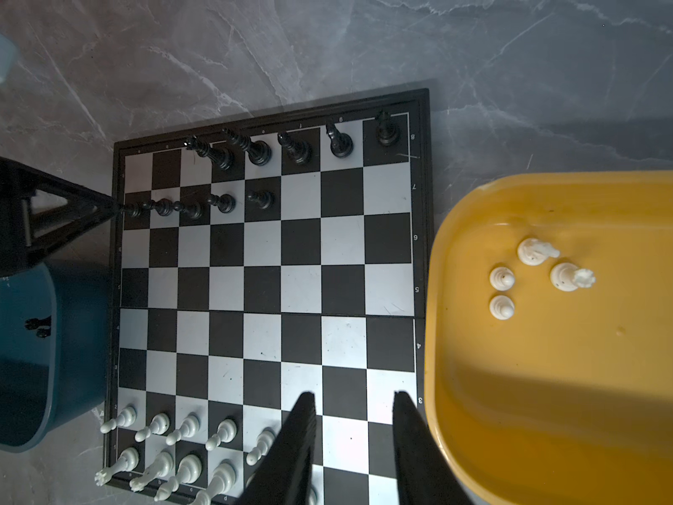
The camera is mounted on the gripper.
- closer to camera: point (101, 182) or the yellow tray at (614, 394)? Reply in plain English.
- Of the yellow tray at (614, 394) and point (101, 182), the one nearer the lens is the yellow tray at (614, 394).
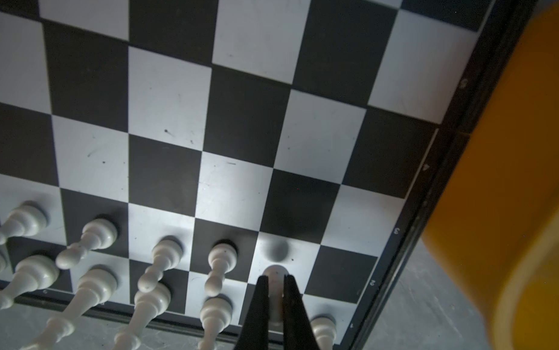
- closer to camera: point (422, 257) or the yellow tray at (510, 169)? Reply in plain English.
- Of the yellow tray at (510, 169) and point (422, 257), the one nearer the lens is the yellow tray at (510, 169).
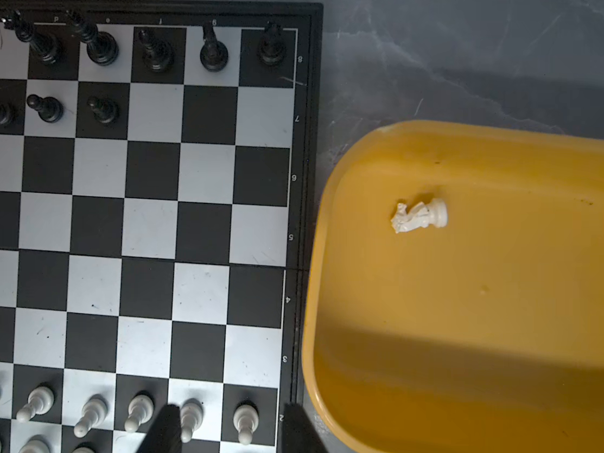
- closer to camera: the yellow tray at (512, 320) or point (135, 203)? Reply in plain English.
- Of point (135, 203) and the yellow tray at (512, 320), the one nearer the lens is point (135, 203).
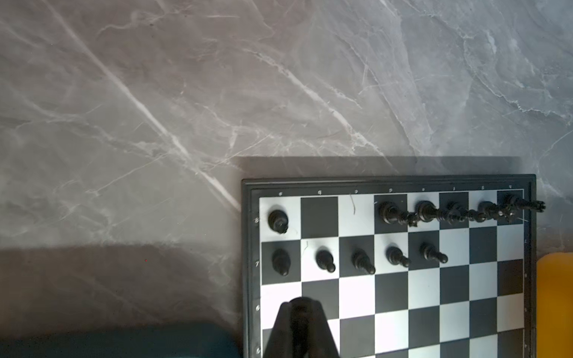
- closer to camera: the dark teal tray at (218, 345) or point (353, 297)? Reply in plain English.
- Of point (353, 297) and the dark teal tray at (218, 345), the one nearer the lens is the dark teal tray at (218, 345).
